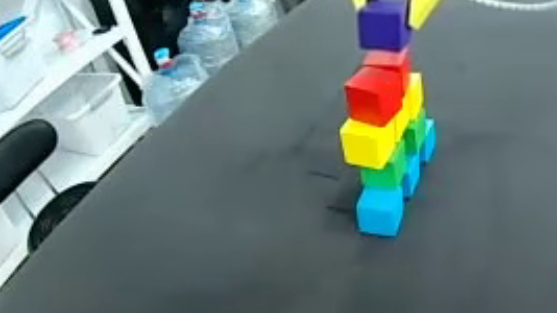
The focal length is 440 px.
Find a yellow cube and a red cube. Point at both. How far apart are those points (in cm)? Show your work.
Yellow cube: pixel (368, 145), depth ≈ 31.4 cm
Red cube: pixel (372, 88), depth ≈ 30.2 cm
Offset in the image plane ≈ 3.9 cm
Depth offset = 31.4 - 30.2 = 1.2 cm
Straight-line distance = sqrt(offset in the image plane^2 + depth offset^2) = sqrt(3.9^2 + 1.2^2) = 4.1 cm
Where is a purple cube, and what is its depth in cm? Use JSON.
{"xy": [382, 21], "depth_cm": 28.8}
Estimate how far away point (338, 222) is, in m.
0.38
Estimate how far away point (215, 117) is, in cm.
53.5
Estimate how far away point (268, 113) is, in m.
0.52
